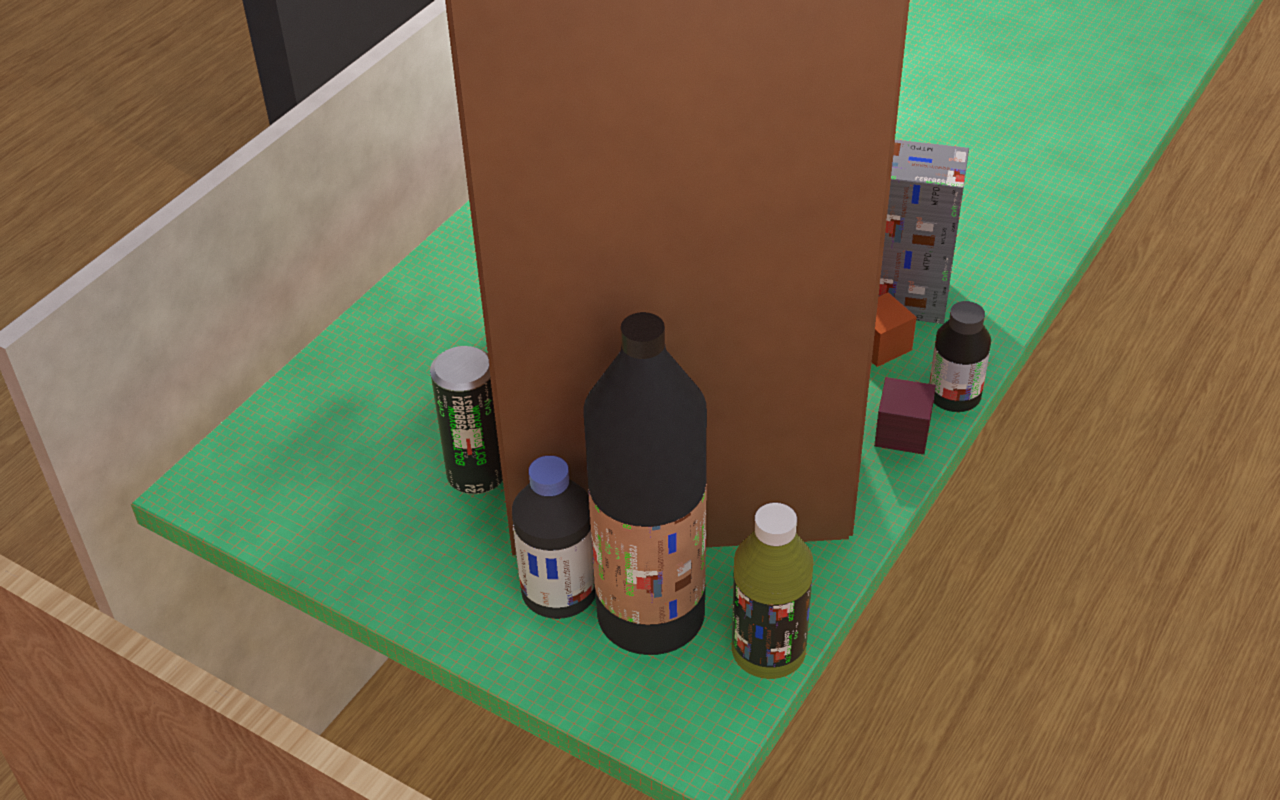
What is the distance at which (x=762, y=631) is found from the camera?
1230 mm

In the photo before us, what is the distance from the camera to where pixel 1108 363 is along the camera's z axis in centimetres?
246.8

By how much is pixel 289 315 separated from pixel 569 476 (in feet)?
1.608

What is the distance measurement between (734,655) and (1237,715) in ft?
3.309

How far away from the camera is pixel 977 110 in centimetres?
180.8

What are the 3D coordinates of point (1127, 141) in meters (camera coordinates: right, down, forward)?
(0.528, -0.280, 1.761)

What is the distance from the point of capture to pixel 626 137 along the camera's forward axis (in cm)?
106.9

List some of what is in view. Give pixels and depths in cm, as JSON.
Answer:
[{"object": "cube", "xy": [892, 330], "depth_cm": 149.6}]

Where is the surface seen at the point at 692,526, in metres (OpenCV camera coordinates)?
(0.039, 0.094, 1.203)

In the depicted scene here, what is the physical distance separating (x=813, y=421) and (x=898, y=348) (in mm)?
280

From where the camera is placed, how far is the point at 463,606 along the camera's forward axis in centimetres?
132.8

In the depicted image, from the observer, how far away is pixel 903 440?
143.1cm

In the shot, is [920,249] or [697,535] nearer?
[697,535]

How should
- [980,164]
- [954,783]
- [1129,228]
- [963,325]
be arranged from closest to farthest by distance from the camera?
[963,325] → [980,164] → [954,783] → [1129,228]

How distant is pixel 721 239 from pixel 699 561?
26.0cm

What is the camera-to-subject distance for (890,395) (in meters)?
1.428

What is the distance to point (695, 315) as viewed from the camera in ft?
3.881

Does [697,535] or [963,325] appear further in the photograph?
[963,325]
